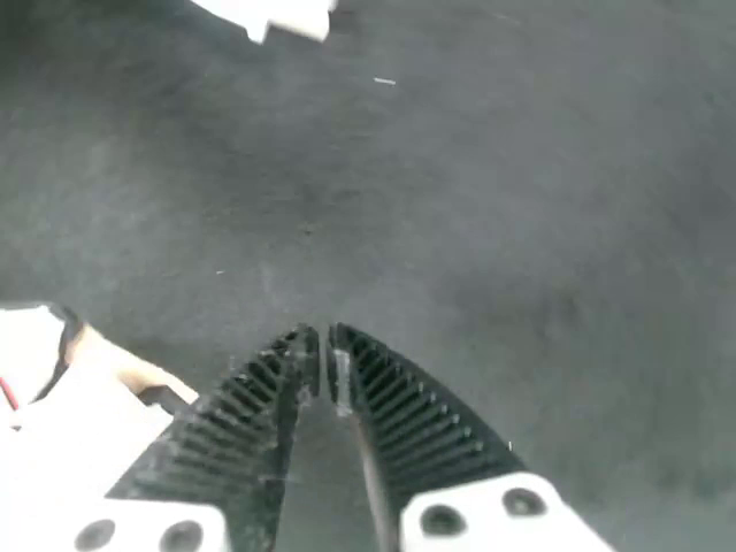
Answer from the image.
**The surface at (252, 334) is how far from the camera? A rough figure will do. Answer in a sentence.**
The photo places the surface at (252, 334) at a depth of 194 millimetres.

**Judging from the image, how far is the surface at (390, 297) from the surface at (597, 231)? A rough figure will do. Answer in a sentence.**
From the surface at (390, 297) to the surface at (597, 231) it is 75 millimetres.

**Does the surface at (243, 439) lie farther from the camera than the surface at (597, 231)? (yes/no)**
No.

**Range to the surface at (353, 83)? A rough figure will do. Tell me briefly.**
The surface at (353, 83) sits 157 millimetres from the camera.

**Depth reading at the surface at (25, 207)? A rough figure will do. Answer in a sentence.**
In this image, the depth of the surface at (25, 207) is roughly 170 millimetres.

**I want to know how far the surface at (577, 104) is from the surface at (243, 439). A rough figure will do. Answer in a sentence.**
Taking depth into account, the surface at (577, 104) and the surface at (243, 439) are 138 millimetres apart.

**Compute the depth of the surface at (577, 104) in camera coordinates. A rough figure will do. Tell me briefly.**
The depth of the surface at (577, 104) is 162 millimetres.

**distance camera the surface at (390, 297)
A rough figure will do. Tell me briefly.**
The surface at (390, 297) is at a depth of 189 millimetres.

